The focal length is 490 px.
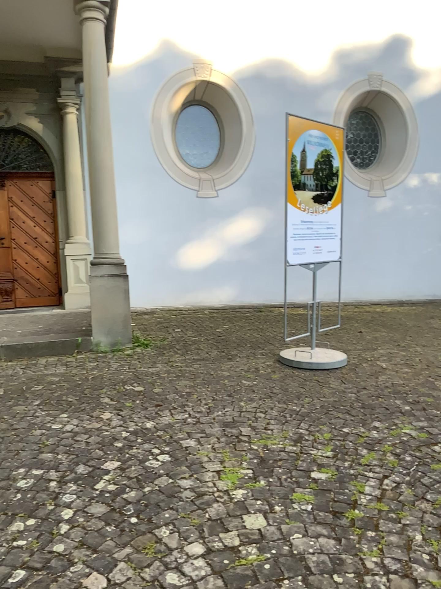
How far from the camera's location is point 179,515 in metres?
2.16

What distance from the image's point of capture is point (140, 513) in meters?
2.17

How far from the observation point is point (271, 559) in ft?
6.18

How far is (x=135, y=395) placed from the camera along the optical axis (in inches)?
145

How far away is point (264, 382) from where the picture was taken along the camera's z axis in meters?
4.02

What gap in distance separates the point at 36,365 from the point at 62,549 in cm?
290

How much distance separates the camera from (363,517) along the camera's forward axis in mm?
2146

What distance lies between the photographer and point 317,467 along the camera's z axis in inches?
102

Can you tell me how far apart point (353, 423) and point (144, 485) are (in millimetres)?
1472

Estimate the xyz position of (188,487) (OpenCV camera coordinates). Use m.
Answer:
(-0.15, 0.97, 2.38)

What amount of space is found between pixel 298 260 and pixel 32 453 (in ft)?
9.48

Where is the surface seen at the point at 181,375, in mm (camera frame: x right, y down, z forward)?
(-328, 748, 4199)

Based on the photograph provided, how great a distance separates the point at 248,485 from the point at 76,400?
1693 mm

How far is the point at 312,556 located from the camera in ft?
6.21

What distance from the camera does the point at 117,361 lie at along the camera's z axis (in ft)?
15.3

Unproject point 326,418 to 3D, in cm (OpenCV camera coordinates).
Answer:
(71, 87, 326)

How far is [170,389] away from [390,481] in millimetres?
1878
